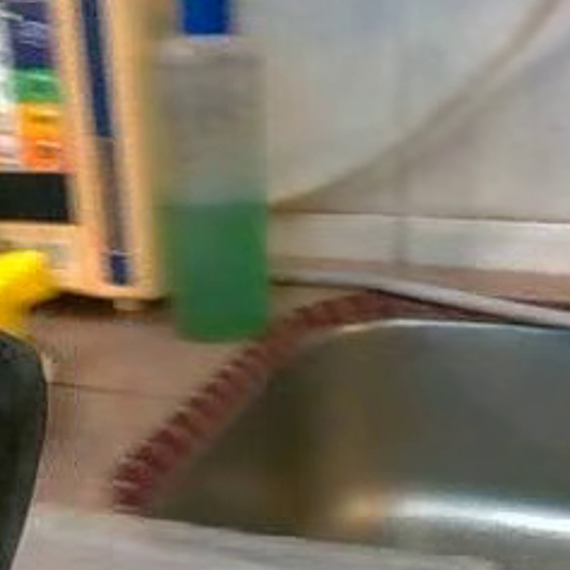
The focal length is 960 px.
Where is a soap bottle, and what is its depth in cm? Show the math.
Position in the image: (210, 78)
Edges: (165, 161), (261, 156)
Apparent size = sqrt((261 - 165)**2 + (161 - 156)**2) = 96 px
Physical size ~ 5.3 cm
Depth = focal length * physical size / apparent size = 960 * 5.3 / 96 = 53.0 cm
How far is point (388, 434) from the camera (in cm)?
62.2
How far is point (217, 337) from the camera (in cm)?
55.6
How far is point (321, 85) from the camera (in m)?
0.675
